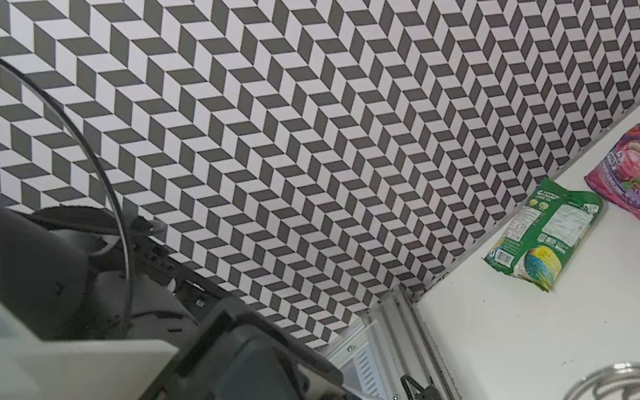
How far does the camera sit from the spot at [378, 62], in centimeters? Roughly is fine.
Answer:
60 centimeters
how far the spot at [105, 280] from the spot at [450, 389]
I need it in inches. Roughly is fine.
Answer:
20 inches
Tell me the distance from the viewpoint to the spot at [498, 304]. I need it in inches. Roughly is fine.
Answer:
25 inches
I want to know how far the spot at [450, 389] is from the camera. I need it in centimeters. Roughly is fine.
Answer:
61 centimeters
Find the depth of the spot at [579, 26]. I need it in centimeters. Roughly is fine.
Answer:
62 centimeters
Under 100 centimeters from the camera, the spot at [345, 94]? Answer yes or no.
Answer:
yes
